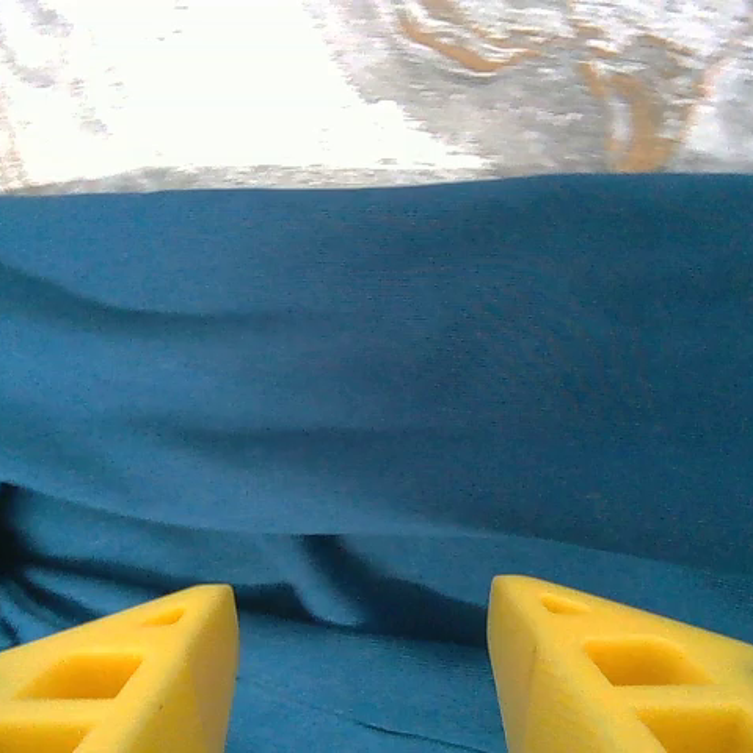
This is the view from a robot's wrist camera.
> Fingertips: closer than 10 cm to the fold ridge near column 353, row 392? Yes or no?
Yes.
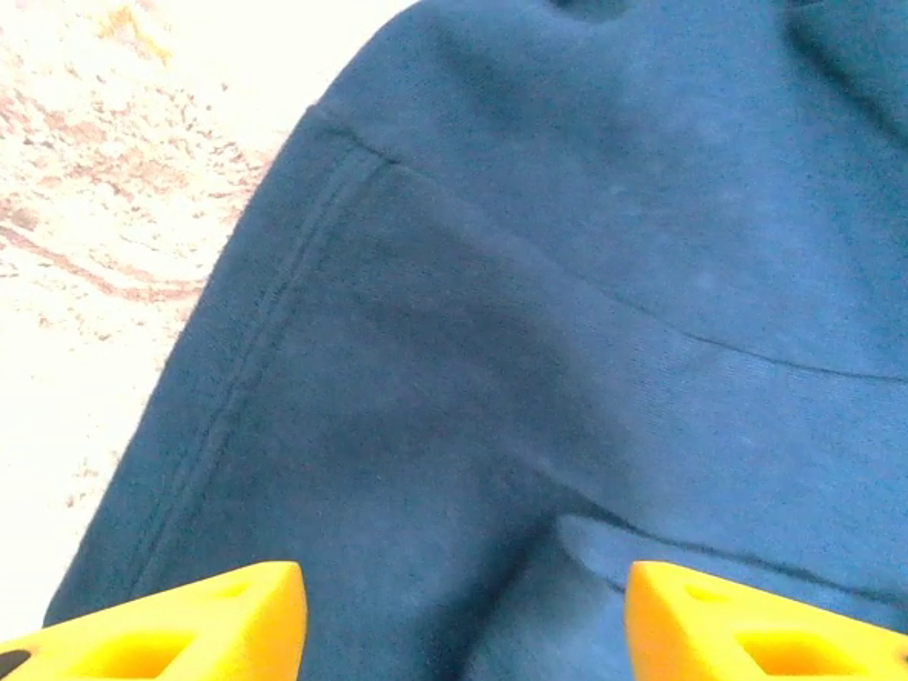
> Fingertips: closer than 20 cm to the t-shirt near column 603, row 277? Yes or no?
Yes.
